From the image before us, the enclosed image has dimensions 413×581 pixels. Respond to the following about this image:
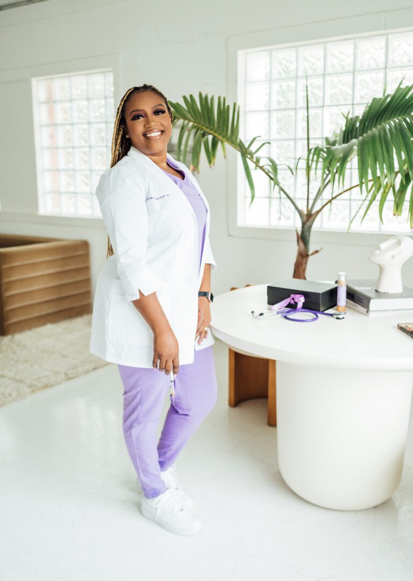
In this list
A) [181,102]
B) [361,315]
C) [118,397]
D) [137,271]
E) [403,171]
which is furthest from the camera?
[181,102]

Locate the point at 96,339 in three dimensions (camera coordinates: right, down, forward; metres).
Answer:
(-0.37, 0.16, 1.80)

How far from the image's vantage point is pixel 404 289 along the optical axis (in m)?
2.17

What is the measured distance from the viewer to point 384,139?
8.55 ft

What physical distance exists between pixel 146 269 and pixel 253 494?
109 centimetres

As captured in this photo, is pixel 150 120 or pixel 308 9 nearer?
pixel 150 120

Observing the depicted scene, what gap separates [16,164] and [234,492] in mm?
4489

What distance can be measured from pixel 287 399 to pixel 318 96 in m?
2.60

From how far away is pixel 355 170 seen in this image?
12.3ft

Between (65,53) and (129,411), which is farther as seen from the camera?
(65,53)

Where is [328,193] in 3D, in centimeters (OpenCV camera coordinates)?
(89, -71, 394)

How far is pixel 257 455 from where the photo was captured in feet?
8.10

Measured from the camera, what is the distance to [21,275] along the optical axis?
4488 millimetres

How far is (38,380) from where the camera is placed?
11.1 ft

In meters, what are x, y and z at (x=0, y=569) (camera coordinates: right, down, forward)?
(-0.67, 0.90, 1.75)

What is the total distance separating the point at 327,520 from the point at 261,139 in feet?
9.80

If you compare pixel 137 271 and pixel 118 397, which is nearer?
pixel 137 271

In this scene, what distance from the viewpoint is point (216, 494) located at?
2.16 m

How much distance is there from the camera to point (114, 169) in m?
1.68

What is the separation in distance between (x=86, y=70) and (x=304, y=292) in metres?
3.72

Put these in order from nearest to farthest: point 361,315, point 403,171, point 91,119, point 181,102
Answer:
point 361,315
point 403,171
point 181,102
point 91,119

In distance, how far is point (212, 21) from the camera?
4039 mm

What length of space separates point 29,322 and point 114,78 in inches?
87.8
